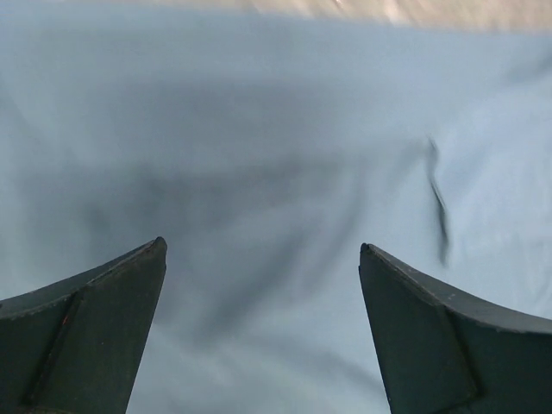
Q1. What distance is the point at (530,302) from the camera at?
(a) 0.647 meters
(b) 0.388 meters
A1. (b)

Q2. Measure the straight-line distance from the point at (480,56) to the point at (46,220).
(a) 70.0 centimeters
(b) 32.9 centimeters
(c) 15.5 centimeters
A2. (b)

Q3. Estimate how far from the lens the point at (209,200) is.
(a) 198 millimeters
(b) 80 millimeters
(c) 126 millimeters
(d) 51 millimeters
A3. (a)

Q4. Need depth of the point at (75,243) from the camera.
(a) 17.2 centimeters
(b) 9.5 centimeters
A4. (a)

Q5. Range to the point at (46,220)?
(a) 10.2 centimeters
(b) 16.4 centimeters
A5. (b)

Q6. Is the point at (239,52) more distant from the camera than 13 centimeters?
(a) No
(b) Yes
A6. (b)

